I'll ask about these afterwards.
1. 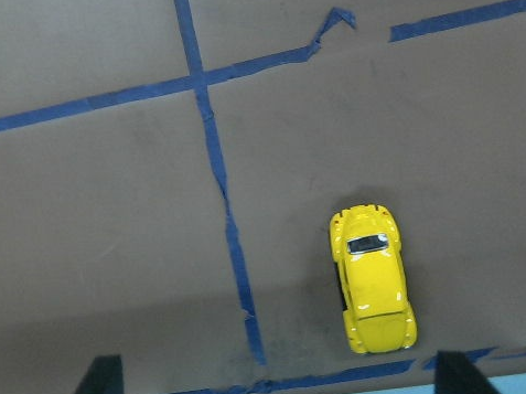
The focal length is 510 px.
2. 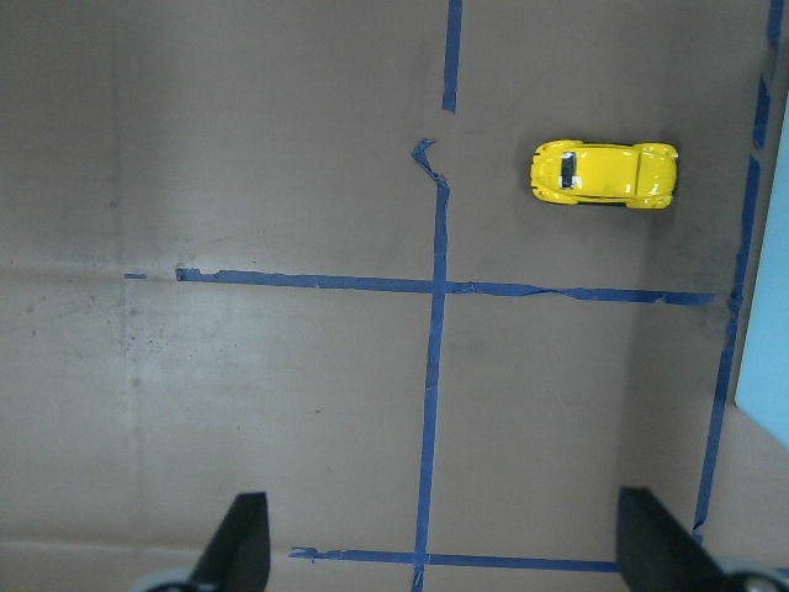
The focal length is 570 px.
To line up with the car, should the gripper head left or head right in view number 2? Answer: Right.
